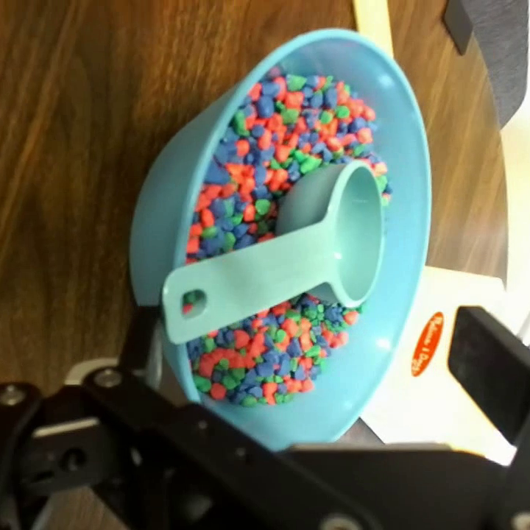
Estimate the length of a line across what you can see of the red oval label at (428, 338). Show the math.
True size: about 5.3 cm
Opposite edges: (416, 376), (438, 312)
Size in pixels = sqrt((438 - 416)^2 + (376 - 312)^2) = 68 px
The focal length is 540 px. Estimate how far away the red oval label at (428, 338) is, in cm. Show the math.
Distance from the camera = focal length * true size / size in pixels = 540 * 5.3 / 68 = 42.1 cm
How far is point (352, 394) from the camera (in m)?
0.267
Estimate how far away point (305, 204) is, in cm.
22.2
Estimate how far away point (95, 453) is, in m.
0.115
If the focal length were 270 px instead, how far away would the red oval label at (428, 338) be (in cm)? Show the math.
Distance from the camera = focal length * true size / size in pixels = 270 * 5.3 / 68 = 21.0 cm
